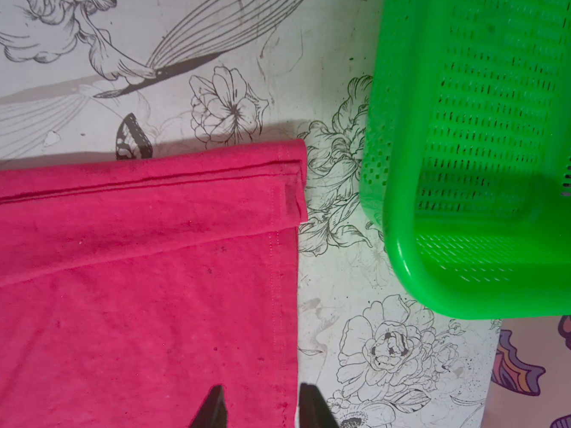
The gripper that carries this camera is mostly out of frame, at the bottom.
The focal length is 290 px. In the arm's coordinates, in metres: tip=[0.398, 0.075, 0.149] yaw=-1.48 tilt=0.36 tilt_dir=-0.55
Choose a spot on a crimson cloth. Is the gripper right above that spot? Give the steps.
Crimson cloth: at (68, 294)
Where the gripper would land: (228, 275)
Offset right in the image ≈ -0.114 m
Offset up in the image ≈ -0.007 m
Image right, in the arm's axes = (cos(yaw), sin(yaw)) = (cos(-1.48), sin(-1.48)) = (0.091, -0.996)
Image up, in the arm's axes = (-sin(yaw), cos(yaw)) = (0.996, 0.091)
Move = offset right × image right + offset up × image up = -0.114 × (0.091, -0.996) + (-0.007) × (0.996, 0.091) = (-0.017, 0.113) m
Goal = tip + move = (0.398, 0.075) + (-0.017, 0.113) = (0.381, 0.188) m
Length of the move = √((-0.017)² + 0.113²) = 0.114 m
Lined up (within 0.02 m)? 0.114 ≥ 0.02, so no
